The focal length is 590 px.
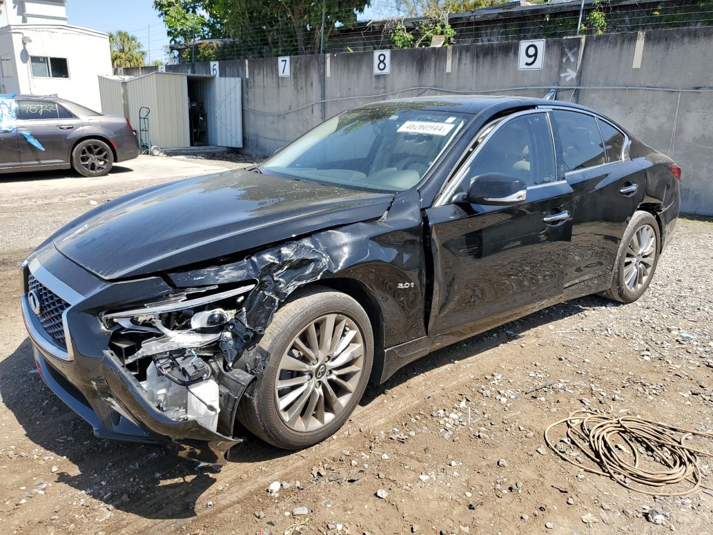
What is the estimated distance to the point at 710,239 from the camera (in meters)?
7.95

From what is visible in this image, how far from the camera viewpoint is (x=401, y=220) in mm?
3283

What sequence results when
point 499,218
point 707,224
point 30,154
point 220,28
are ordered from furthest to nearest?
1. point 220,28
2. point 30,154
3. point 707,224
4. point 499,218

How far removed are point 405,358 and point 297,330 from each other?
891mm

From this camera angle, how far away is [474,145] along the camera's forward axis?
372 centimetres

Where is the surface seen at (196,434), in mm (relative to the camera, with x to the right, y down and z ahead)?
(-687, 721, 2541)

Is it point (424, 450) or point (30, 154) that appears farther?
point (30, 154)

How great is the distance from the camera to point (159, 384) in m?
2.57

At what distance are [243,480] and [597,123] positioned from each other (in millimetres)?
3901

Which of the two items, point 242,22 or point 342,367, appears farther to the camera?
point 242,22

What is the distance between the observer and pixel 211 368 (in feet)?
8.69

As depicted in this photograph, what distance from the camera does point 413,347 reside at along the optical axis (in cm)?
348

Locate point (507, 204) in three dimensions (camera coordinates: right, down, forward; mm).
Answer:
(942, -395, 3688)

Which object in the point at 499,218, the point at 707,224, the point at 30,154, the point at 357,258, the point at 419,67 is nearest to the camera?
the point at 357,258

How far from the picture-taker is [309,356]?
2965 mm

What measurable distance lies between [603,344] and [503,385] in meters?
1.17

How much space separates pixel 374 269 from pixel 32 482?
6.42 feet

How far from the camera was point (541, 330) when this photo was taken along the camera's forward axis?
4.84 m

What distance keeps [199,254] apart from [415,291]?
1.25m

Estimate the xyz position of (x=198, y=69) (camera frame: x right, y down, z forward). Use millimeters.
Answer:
(-5221, -6506, 19438)

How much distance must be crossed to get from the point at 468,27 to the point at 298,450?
17.6m

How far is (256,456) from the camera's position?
3.07 metres

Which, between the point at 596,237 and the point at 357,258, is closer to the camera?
the point at 357,258
